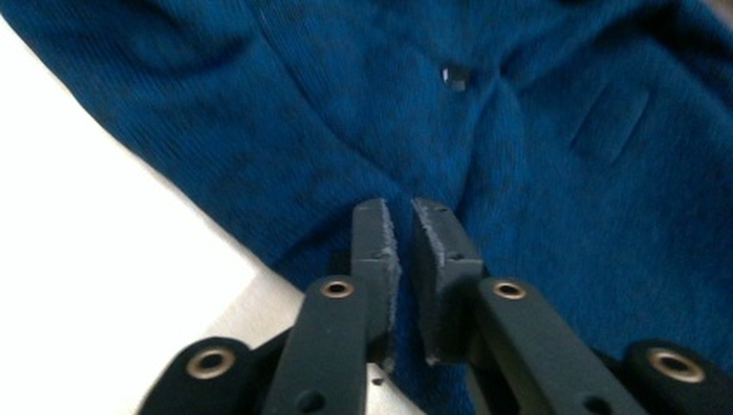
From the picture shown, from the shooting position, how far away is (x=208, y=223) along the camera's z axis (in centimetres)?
11.9

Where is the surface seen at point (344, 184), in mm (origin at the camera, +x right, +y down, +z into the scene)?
(-6, -7, 110)

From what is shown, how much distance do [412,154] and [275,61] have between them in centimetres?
5.6

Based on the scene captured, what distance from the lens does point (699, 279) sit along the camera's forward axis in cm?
13.9

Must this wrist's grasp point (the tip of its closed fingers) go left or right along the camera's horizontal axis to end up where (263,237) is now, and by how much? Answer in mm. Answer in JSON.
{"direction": "left", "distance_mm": 39}

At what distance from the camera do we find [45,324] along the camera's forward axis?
4.32 inches

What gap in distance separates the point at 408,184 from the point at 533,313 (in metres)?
0.064

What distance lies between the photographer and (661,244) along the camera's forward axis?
145 millimetres

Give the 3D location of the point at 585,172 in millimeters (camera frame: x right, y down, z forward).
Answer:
(91, -15, 155)

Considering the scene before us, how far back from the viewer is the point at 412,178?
0.122 m

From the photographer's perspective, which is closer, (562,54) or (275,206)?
(275,206)

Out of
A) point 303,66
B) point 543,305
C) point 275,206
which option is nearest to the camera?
point 543,305

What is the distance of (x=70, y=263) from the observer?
0.381 feet

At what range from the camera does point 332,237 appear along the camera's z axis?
105 millimetres

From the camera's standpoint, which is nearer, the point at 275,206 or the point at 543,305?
the point at 543,305

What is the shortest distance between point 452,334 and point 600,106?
5.48 inches

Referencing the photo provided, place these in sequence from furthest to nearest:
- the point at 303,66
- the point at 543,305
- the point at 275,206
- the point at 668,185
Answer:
the point at 668,185 → the point at 303,66 → the point at 275,206 → the point at 543,305

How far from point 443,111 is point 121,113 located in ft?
0.351

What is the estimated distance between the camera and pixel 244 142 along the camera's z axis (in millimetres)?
115

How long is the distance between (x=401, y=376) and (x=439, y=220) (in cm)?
4.2

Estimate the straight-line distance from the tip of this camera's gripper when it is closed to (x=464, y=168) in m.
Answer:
0.038

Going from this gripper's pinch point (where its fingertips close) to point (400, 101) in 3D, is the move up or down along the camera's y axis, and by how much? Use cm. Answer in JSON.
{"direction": "up", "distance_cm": 4.6}

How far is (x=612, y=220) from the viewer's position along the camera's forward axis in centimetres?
14.7

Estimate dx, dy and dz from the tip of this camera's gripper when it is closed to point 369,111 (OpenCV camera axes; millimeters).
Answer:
(-9, -41, 19)

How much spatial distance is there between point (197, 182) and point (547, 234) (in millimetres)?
120

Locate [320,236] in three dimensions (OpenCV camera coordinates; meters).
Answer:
(-0.013, 0.008, 0.105)

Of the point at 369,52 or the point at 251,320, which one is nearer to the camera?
the point at 251,320
